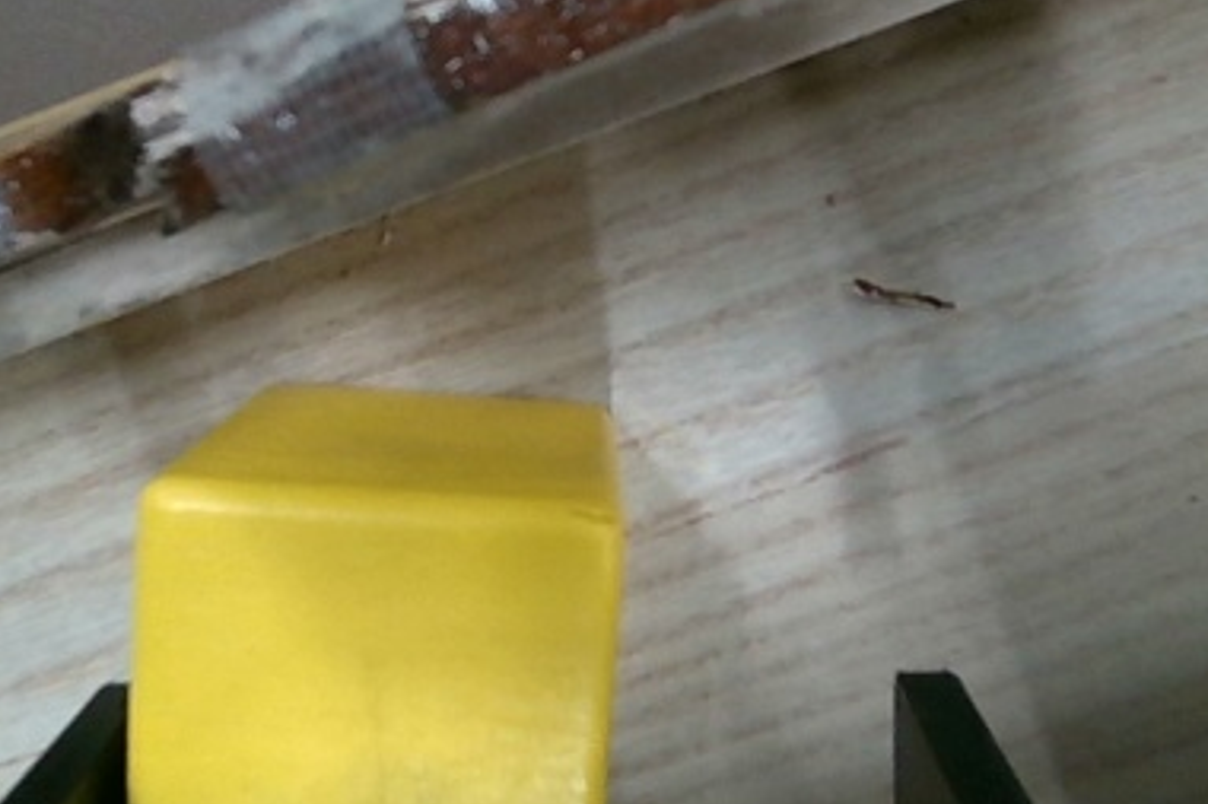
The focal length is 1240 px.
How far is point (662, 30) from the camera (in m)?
0.10
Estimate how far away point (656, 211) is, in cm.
17.1
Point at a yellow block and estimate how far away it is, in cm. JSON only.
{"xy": [376, 576], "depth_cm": 12.7}
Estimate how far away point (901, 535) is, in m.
0.18
